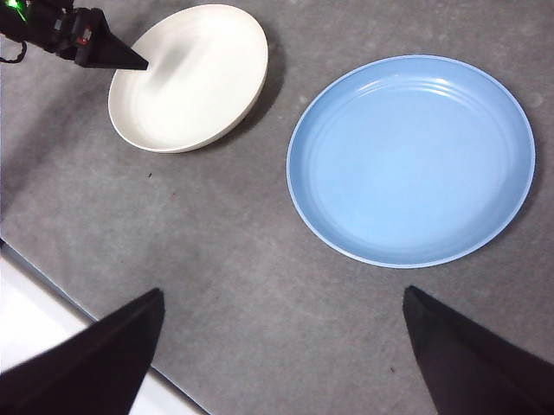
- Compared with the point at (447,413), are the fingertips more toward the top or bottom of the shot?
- top
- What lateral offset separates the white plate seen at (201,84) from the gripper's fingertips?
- left by 0.10 meters
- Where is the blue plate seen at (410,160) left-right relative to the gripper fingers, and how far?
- right by 0.11 meters
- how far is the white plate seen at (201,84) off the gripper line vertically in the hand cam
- up by 0.04 meters
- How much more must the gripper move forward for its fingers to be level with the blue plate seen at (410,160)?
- 0.23 meters
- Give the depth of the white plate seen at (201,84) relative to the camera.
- 0.46 meters
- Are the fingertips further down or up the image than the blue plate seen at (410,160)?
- down
